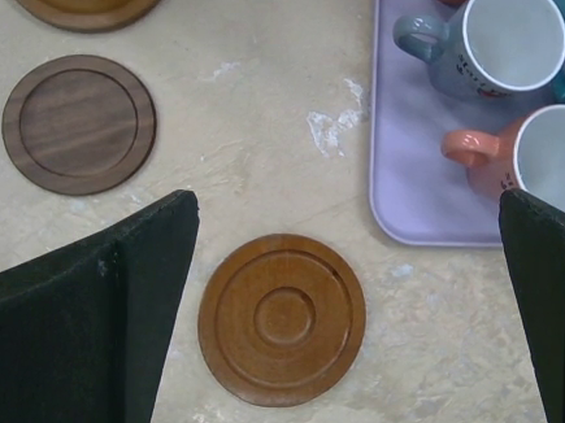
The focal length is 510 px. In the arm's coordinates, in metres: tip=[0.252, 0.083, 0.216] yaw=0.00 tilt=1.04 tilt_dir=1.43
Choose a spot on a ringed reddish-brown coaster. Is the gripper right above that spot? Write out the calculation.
Ringed reddish-brown coaster: at (283, 305)
Where the gripper would land: (282, 207)
Error right in the image ~ 0.001 m
Error up in the image ~ -0.064 m
Image right, in the arm's axes = (cos(yaw), sin(yaw)) = (cos(0.00), sin(0.00)) = (1.000, 0.000)
Image up, in the arm's axes = (-sin(yaw), cos(yaw)) = (0.000, 1.000)
Move = error right * image right + error up * image up = 0.001 * (1.000, 0.000) + (-0.064) * (0.000, 1.000) = (0.001, -0.064) m
Target = tip + move = (0.252, 0.083) + (0.001, -0.064) = (0.253, 0.019) m
Distance to move = sqrt(0.001**2 + (-0.064)**2) = 0.064 m
Lined up (within 0.02 m)? 0.064 >= 0.02, so no
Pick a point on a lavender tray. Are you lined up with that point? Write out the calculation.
Lavender tray: at (425, 205)
Where the gripper would land: (282, 207)
Error right in the image ~ 0.102 m
Error up in the image ~ 0.001 m
Image right, in the arm's axes = (cos(yaw), sin(yaw)) = (cos(0.00), sin(0.00)) = (1.000, 0.000)
Image up, in the arm's axes = (-sin(yaw), cos(yaw)) = (0.000, 1.000)
Move = error right * image right + error up * image up = 0.102 * (1.000, 0.000) + 0.001 * (0.000, 1.000) = (0.102, 0.001) m
Target = tip + move = (0.252, 0.083) + (0.102, 0.001) = (0.354, 0.084) m
Distance to move = sqrt(0.102**2 + 0.001**2) = 0.102 m
Lined up (within 0.02 m)? 0.102 >= 0.02, so no
